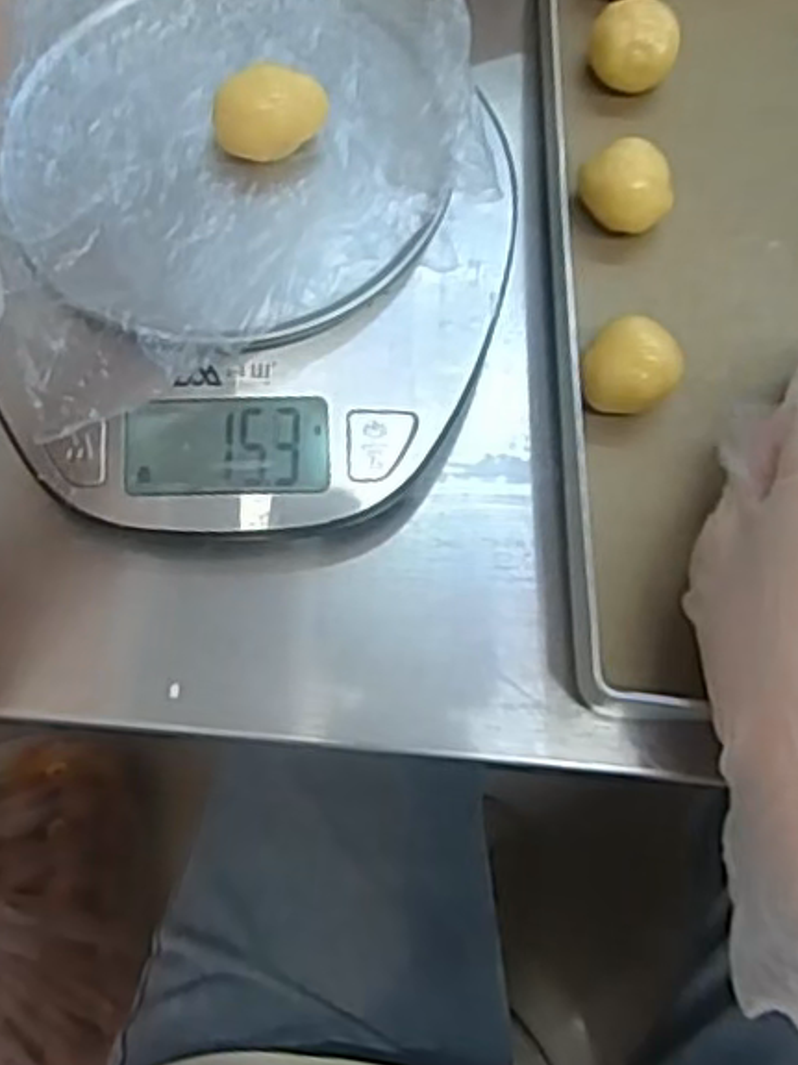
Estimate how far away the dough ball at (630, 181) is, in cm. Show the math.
Edges: (626, 136), (626, 238)
Actual span ≈ 3.2 cm
Apparent span = 238 − 136 = 102 px
Focal length ≈ 1050 px
Distance = focal length × actual span ÷ apparent span = 1050 × 3.2 ÷ 102 = 32.9 cm
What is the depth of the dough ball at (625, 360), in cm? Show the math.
Edges: (579, 366), (684, 366)
Actual span ≈ 3.0 cm
Apparent span = 684 − 579 = 105 px
Distance = focal length × actual span ÷ apparent span = 1050 × 3.0 ÷ 105 = 30.0 cm
